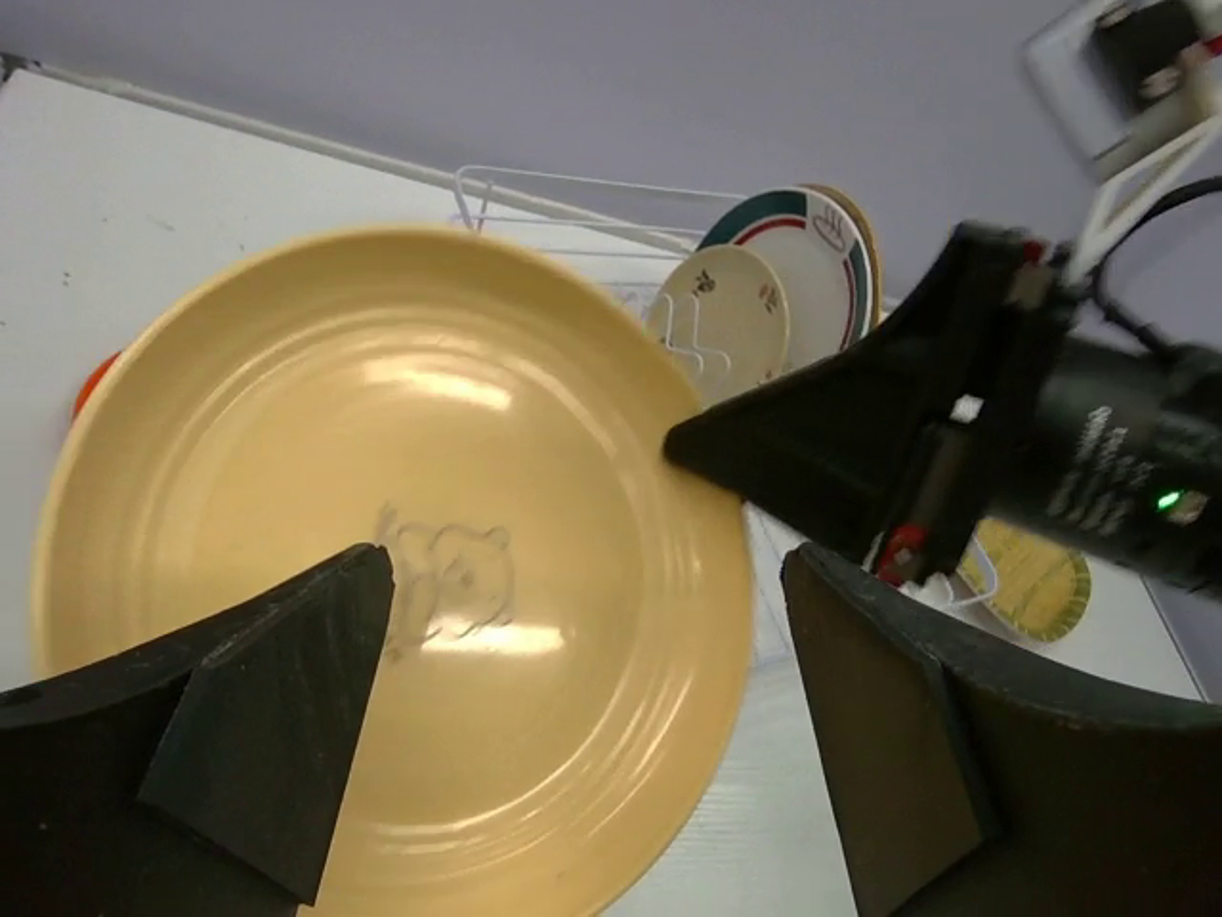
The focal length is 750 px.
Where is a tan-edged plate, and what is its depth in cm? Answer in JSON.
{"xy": [426, 392], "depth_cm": 24.0}
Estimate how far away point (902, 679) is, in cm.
9.1
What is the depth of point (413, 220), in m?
0.654
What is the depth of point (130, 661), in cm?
8.6
